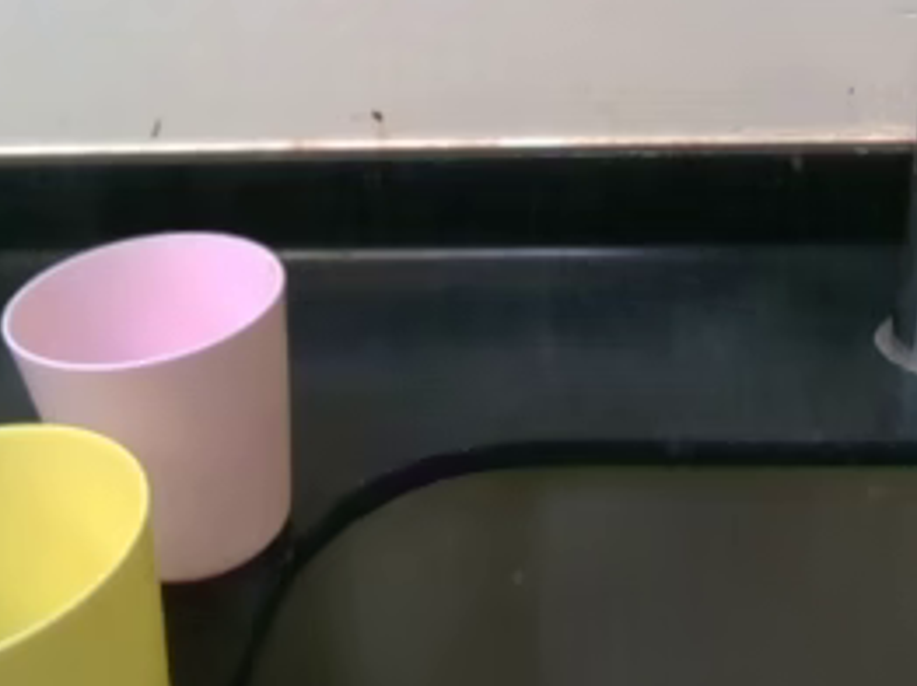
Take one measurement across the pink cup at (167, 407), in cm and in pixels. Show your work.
Real size: about 6.5 cm
Edge pixels: (44, 414), (288, 401)
Apparent size = sqrt((288 - 44)^2 + (414 - 401)^2) = 244 px
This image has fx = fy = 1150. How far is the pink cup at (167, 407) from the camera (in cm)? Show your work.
Distance = focal length * real size / apparent size = 1150 * 6.5 / 244 = 30.6 cm
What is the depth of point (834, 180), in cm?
48.0
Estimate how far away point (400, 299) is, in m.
0.48
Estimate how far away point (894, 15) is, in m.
0.47
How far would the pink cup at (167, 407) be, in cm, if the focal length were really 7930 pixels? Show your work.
Distance = focal length * real size / apparent size = 7930 * 6.5 / 244 = 211.2 cm
